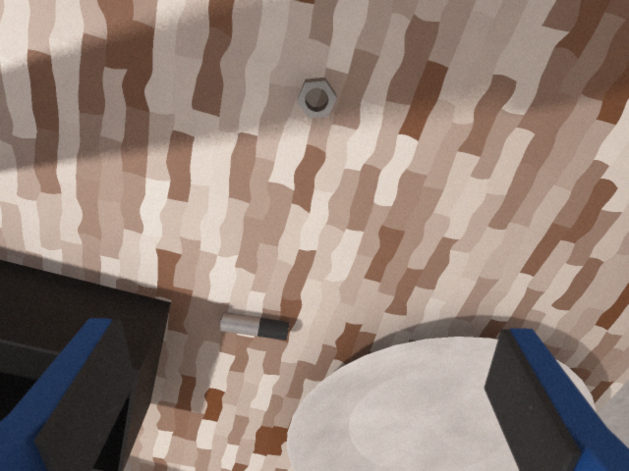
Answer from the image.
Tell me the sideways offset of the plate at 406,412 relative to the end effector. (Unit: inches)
Right: 3.2 inches
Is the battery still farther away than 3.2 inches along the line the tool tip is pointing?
Yes
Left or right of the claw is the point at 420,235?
Right
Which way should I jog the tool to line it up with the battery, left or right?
Left
